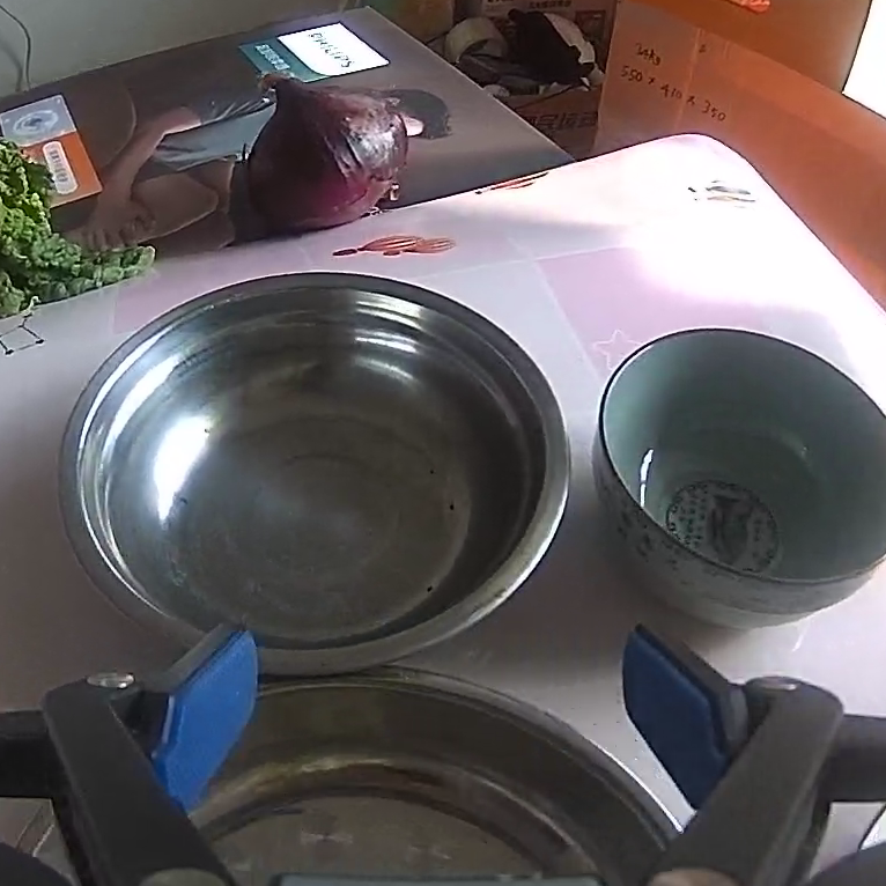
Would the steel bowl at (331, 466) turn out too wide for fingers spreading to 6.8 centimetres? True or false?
True
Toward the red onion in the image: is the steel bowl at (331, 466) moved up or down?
Up
